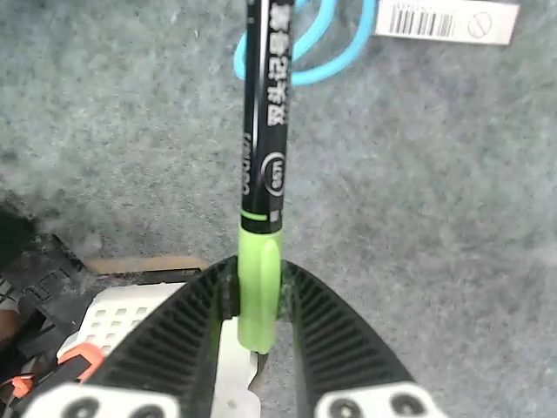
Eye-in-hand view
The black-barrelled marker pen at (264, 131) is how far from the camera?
10.5 cm
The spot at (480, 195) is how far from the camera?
20.9 cm
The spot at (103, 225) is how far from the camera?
20.9 cm
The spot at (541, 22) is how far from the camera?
17.9 cm
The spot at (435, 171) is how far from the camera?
20.3 cm
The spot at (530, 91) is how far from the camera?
19.0 cm
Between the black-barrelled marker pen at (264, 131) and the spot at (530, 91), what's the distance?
15.4 cm
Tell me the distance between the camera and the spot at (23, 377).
21.6 cm
